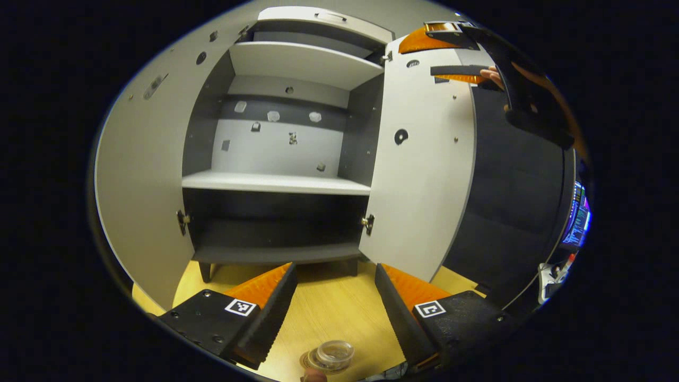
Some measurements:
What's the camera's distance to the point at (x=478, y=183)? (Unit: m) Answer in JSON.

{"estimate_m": 0.776}

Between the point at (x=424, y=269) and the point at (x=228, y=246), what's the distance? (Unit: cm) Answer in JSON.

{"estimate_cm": 44.4}

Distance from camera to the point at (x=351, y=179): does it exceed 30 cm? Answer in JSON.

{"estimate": true}

